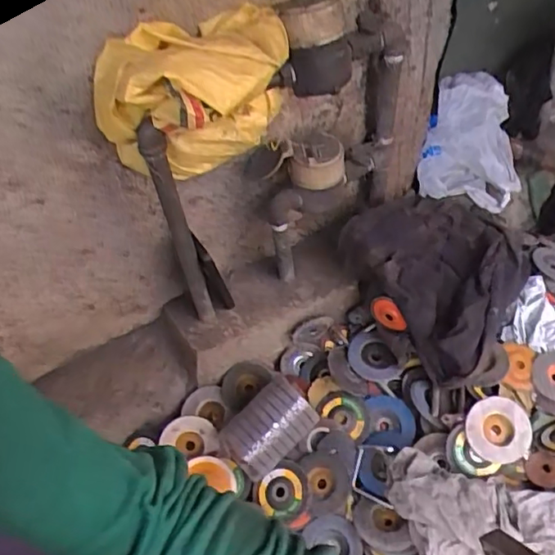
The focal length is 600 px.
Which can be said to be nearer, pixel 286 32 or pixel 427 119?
pixel 286 32

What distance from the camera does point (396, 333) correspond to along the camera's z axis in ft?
3.32

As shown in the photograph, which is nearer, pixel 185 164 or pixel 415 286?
pixel 185 164

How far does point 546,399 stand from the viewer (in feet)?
3.19

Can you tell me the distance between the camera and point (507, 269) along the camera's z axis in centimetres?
99.4

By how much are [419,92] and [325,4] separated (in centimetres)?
34.7

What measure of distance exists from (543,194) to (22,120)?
1.04 m

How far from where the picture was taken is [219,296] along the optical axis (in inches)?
40.19

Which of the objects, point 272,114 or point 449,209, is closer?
point 272,114

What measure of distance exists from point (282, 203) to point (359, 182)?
185mm

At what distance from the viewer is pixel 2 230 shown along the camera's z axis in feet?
2.66

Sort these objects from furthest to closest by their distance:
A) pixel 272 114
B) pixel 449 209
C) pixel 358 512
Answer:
pixel 449 209, pixel 358 512, pixel 272 114

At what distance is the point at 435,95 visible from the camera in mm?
1062

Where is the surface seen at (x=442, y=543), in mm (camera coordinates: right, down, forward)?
(235, 380, 842)

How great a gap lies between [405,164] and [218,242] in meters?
0.40

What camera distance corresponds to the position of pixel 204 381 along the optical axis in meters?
1.05

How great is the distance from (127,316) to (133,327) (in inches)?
1.24

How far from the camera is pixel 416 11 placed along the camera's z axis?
0.92 m

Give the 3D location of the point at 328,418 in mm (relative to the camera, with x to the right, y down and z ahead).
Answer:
(84, 232, 981)

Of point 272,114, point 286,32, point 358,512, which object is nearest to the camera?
point 286,32

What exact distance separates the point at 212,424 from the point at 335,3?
661 mm

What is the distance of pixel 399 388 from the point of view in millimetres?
1046

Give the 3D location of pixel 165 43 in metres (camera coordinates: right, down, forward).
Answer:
(-0.124, -0.259, 0.675)
